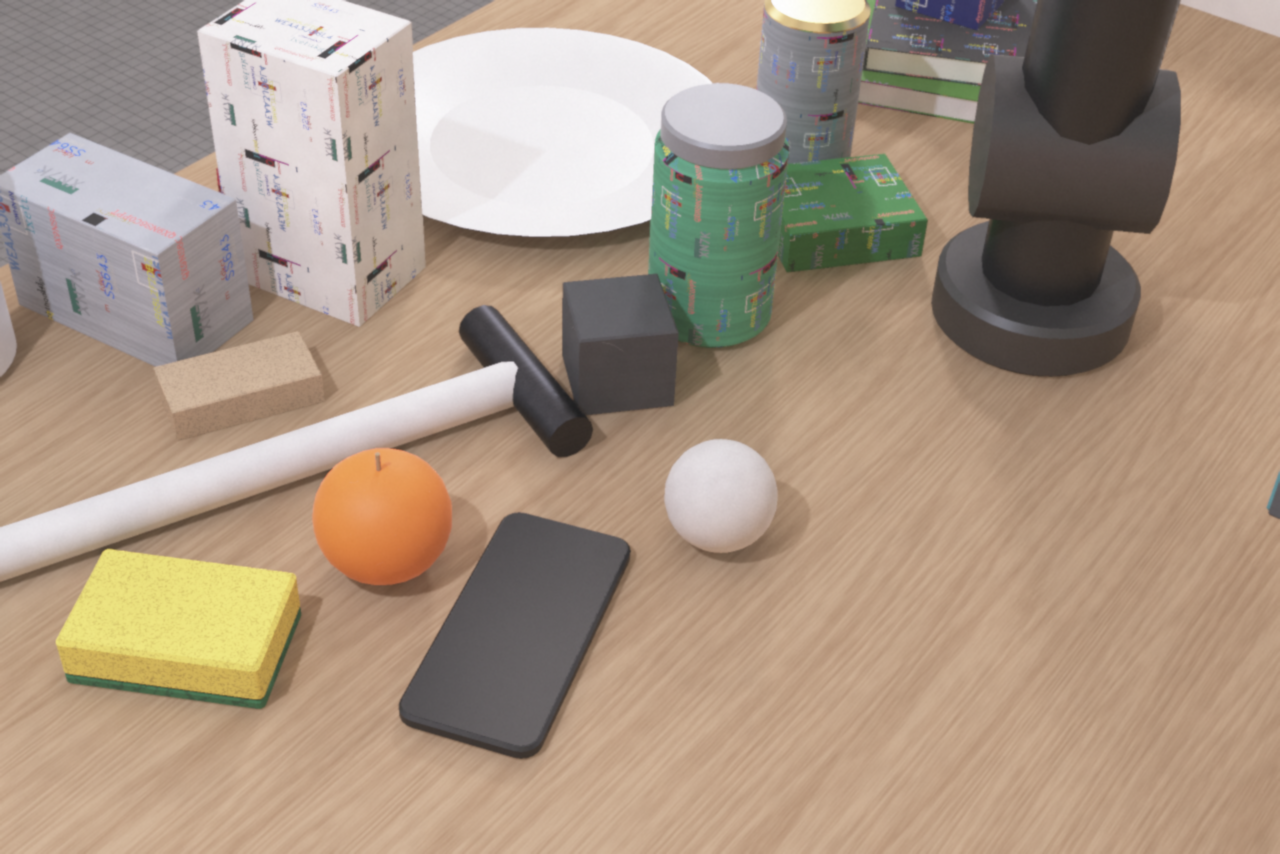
Distance of pixel [556, 179] from the lens? Reply in plain English. I'd say 111.3cm.
What's the distance to the box seen at [319, 149] from the camera position? Reply in plain English. Around 92.5cm.
How far from the camera would you say the jar seen at [718, 210] is? Reply in plain English. I'd say 92.3cm.
which is deeper the phone seen at [516, 636] or pixel [394, 217]
Reply in plain English. Farther: pixel [394, 217]
What depth would a depth sensor at the camera report for the cube seen at [619, 344]? Reply in plain English. Depth: 91.5cm.
